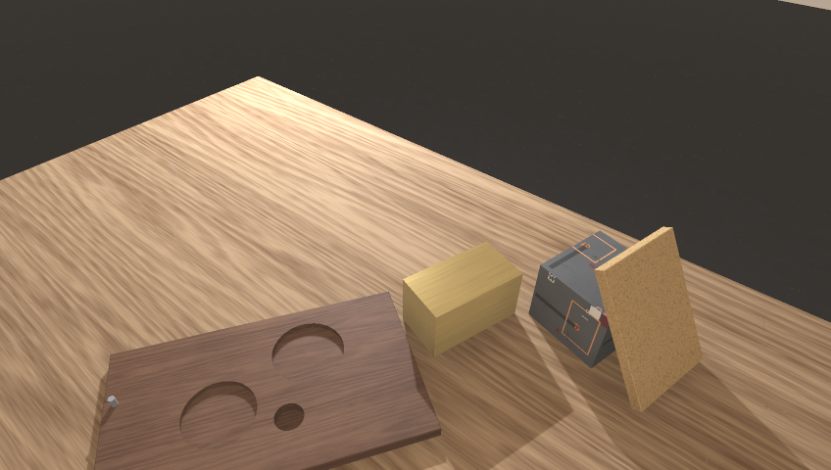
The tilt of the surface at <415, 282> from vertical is 90 degrees.
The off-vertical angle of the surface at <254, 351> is 90 degrees.
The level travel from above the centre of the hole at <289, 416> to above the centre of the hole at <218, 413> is 48 mm.
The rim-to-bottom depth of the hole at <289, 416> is 8 mm.
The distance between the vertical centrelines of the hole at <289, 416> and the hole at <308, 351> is 54 mm.
